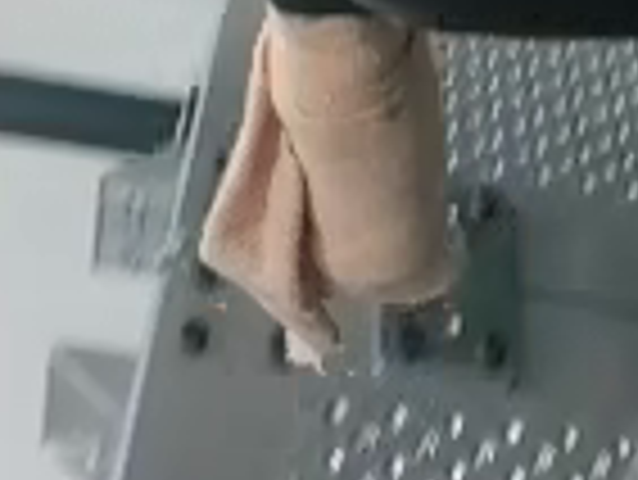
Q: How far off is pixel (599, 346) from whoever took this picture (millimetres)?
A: The depth of pixel (599, 346) is 506 mm.
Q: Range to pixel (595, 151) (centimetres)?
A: From the viewpoint of this photo, pixel (595, 151) is 59 cm away.
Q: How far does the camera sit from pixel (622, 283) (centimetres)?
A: Pixel (622, 283) has a depth from the camera of 53 cm.
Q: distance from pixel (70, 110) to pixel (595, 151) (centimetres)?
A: The vector from pixel (70, 110) to pixel (595, 151) has a length of 23 cm.
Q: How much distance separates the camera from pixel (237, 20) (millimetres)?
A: The distance from the camera to pixel (237, 20) is 620 mm.
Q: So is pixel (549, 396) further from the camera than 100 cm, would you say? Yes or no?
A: No.
